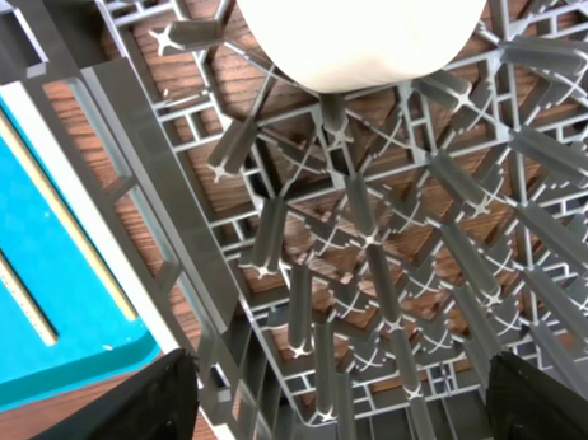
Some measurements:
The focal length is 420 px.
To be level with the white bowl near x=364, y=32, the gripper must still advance 2.8 inches.
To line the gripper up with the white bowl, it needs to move 0.3 inches right.
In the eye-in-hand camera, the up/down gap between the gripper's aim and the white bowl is 2.8 inches up.
